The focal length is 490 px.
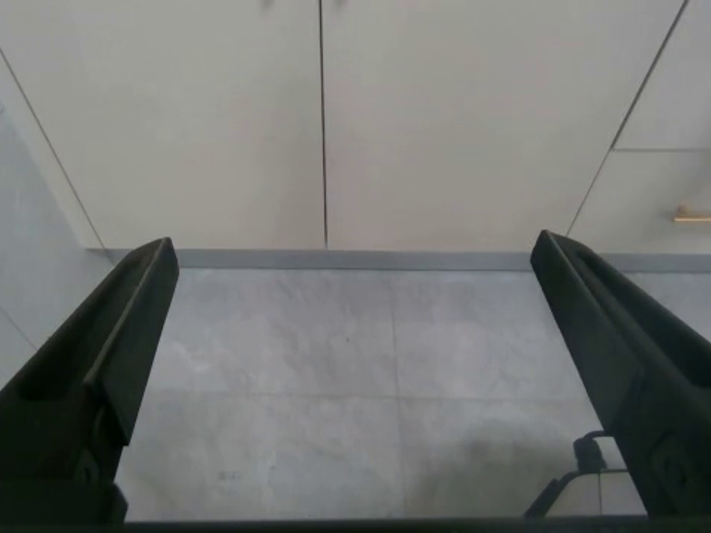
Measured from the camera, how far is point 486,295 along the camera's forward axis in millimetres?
967

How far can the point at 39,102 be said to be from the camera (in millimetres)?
637

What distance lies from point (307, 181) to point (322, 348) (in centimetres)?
31.2

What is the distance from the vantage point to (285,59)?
607mm

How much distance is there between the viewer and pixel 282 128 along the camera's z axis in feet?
2.240

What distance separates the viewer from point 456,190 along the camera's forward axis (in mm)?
778

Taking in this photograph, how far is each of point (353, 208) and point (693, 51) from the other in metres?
0.494

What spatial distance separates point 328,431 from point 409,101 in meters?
0.521

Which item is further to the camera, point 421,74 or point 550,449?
point 550,449

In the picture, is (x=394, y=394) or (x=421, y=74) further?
(x=394, y=394)

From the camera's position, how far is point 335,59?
60.9 centimetres

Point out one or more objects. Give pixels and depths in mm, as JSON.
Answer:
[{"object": "floor", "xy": [292, 387], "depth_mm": 825}]

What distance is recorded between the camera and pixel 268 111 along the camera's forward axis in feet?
2.171

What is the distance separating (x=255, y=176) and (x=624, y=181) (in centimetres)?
58.0

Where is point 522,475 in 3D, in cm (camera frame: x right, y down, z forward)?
(25.7, 32.5, 74.7)

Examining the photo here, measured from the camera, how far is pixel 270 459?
738 millimetres

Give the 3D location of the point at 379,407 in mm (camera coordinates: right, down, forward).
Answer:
(41, 238, 804)
